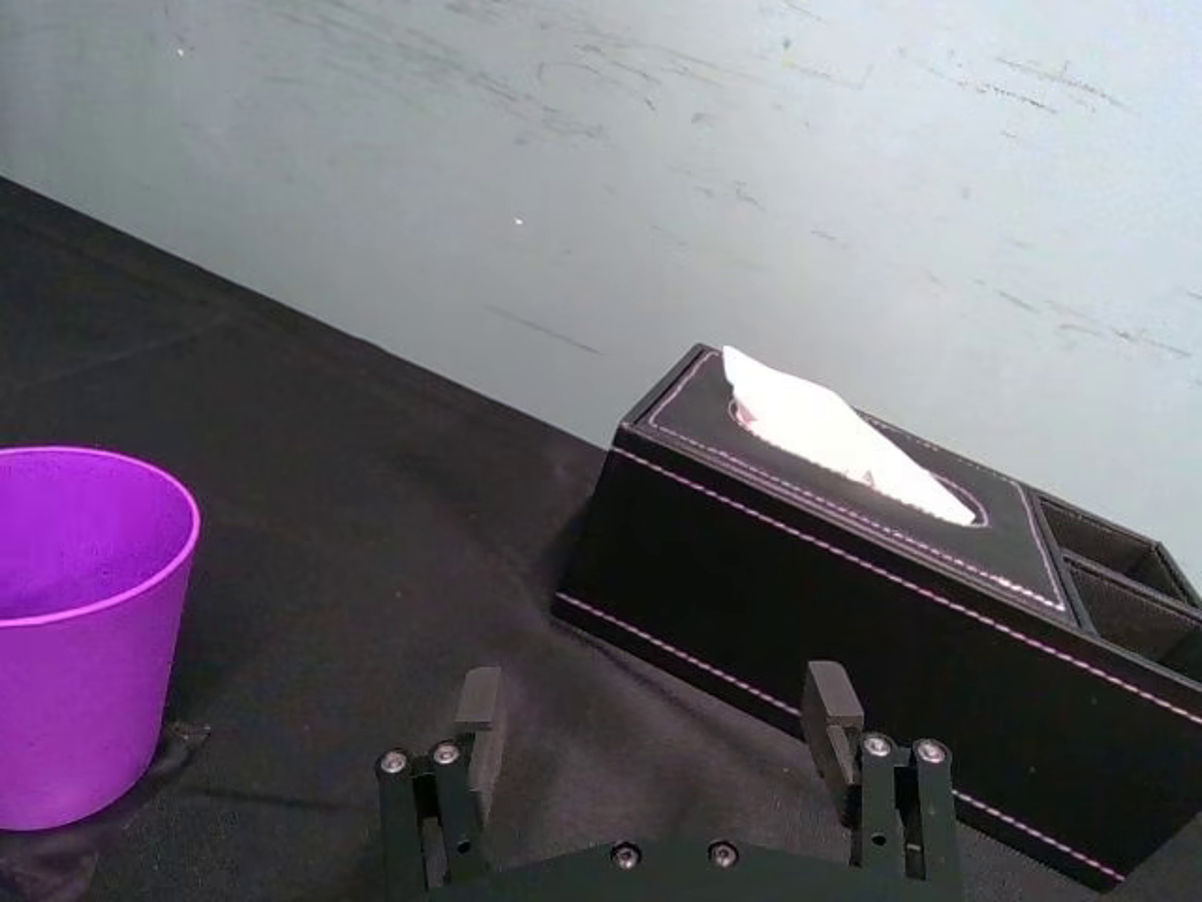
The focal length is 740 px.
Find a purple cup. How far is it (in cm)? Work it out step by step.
Location: (98, 527)
Opposite edges: (99, 451), (99, 808)
Size in pixels = 808 - 451 = 357 px
Real size ~ 9.3 cm
Distance = focal length * real size / size in pixels = 740 * 9.3 / 357 = 19.3 cm
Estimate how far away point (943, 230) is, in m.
0.567
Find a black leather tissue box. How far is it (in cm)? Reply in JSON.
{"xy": [1028, 637], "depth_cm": 24.6}
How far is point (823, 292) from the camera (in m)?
0.614
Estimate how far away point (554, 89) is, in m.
0.627
